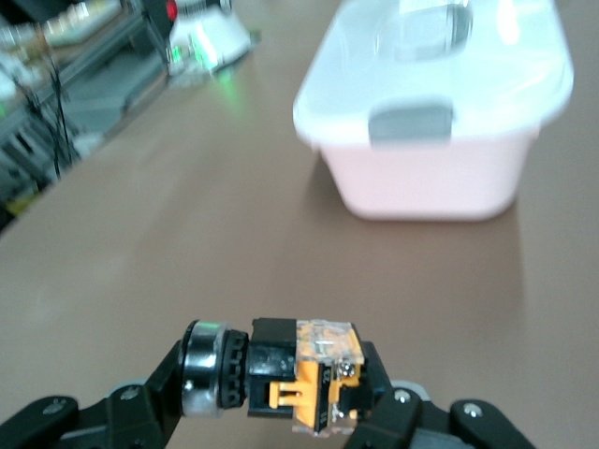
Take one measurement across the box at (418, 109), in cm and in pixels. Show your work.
Real span ≈ 23.2 cm
Edges: (294, 109), (562, 109)
Span in the image = 562 - 294 = 268 px
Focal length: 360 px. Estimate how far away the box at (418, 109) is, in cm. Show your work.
Depth = focal length · real span / span in the image = 360 · 23.2 / 268 = 31.2 cm
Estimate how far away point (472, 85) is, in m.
0.308
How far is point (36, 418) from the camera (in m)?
0.099
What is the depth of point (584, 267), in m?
0.328
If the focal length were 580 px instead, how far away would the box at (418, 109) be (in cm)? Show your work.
Depth = focal length · real span / span in the image = 580 · 23.2 / 268 = 50.2 cm
